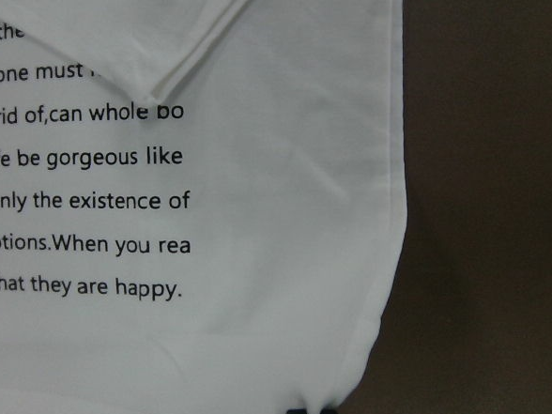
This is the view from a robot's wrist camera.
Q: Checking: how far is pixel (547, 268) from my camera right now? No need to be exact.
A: 195 mm
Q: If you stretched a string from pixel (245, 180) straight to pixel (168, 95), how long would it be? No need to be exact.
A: 57 mm
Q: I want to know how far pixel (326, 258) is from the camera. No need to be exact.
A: 208 mm
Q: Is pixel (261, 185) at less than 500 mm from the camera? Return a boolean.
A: true
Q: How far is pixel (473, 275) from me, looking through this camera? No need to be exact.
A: 200 mm
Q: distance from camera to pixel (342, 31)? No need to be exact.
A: 202 mm
